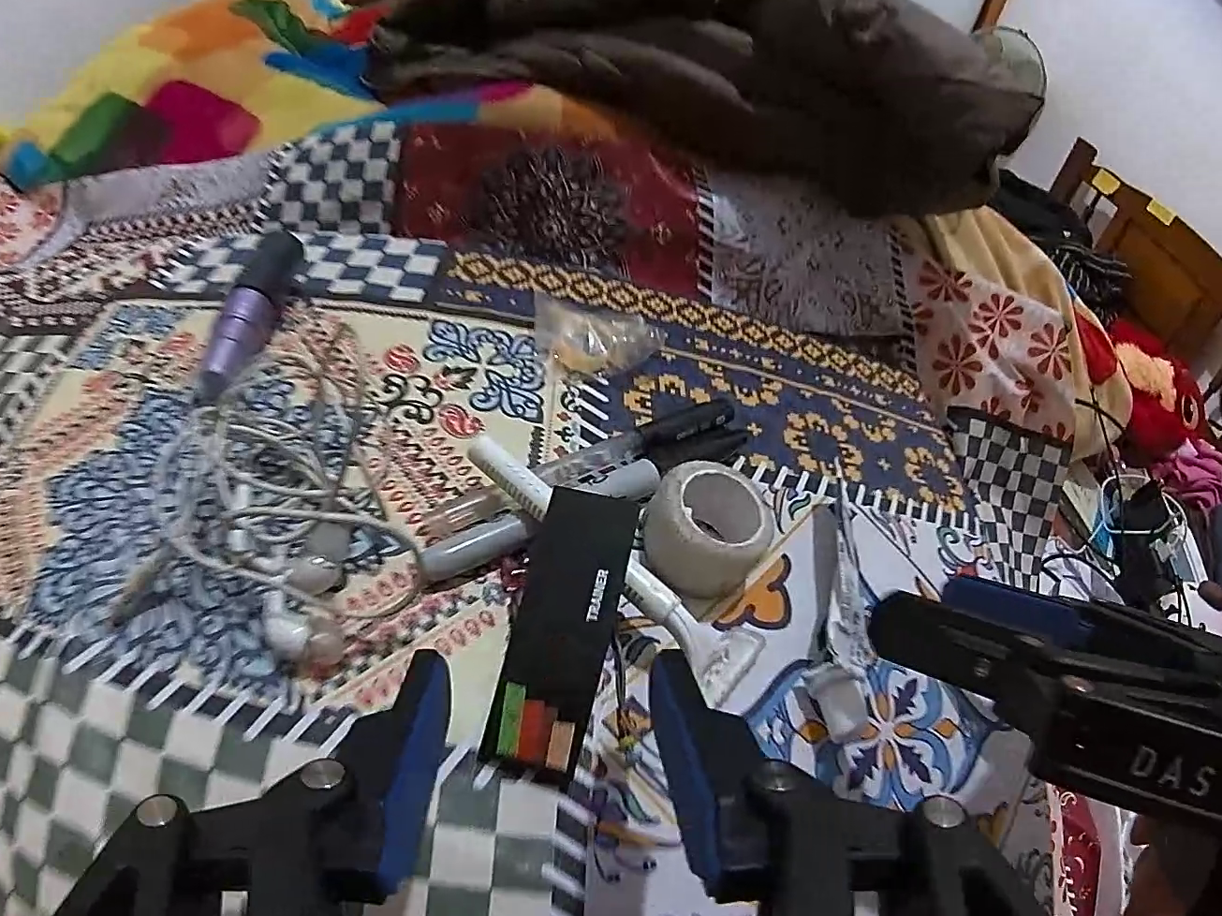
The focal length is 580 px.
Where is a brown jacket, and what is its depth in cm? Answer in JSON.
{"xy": [689, 58], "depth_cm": 27.8}
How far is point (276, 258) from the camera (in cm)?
20.5
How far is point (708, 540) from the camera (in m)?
0.16
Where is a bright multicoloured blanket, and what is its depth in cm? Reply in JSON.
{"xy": [174, 95], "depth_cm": 33.0}
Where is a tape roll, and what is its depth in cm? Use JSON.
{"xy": [707, 527], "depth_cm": 17.5}
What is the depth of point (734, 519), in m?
0.17
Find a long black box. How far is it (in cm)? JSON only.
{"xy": [567, 618], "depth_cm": 14.5}
